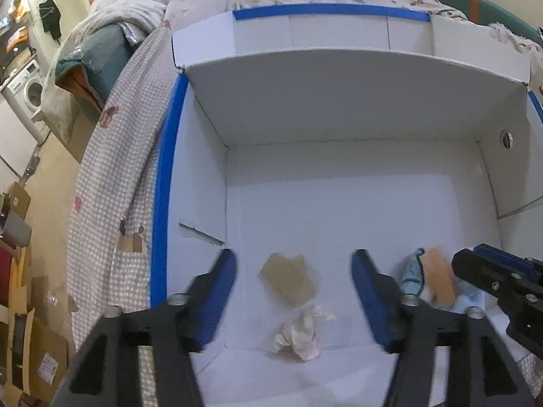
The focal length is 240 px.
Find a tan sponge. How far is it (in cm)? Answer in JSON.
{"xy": [289, 279], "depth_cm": 20.7}
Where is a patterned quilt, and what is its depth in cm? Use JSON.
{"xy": [115, 198], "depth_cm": 25.9}
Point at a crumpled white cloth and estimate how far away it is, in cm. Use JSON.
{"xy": [300, 331], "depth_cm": 15.9}
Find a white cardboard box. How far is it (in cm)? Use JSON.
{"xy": [374, 113], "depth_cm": 21.2}
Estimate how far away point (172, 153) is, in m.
0.134
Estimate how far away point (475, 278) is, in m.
0.110
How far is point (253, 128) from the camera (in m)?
0.230
